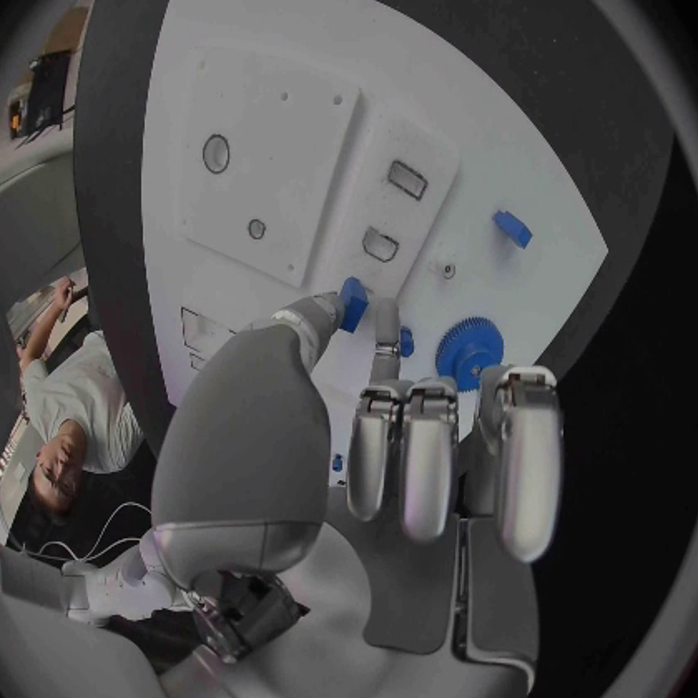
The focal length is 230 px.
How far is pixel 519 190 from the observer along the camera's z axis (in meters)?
0.115

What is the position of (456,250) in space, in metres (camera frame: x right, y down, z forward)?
(0.076, -0.056, 0.143)

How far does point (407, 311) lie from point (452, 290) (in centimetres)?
3.7

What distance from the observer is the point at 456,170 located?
111 mm

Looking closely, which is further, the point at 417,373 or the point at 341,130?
the point at 417,373

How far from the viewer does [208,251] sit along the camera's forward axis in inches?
6.08

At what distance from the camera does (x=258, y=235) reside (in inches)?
5.53

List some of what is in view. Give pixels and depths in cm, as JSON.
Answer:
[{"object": "blue gear", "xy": [469, 353], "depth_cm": 16.2}, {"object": "board", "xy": [268, 157], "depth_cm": 11.4}]

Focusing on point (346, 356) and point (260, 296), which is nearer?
point (260, 296)

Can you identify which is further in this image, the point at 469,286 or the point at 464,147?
the point at 469,286

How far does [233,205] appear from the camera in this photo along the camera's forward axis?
0.130 m

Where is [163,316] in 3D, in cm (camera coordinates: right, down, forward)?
(-19.8, -3.0, 19.0)

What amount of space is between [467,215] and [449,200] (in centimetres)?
1.6

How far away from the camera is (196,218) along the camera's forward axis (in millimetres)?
133

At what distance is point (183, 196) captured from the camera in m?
0.125

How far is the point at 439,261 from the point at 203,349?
0.704 feet

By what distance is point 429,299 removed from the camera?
0.540 ft

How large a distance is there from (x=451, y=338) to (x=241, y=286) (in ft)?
0.569
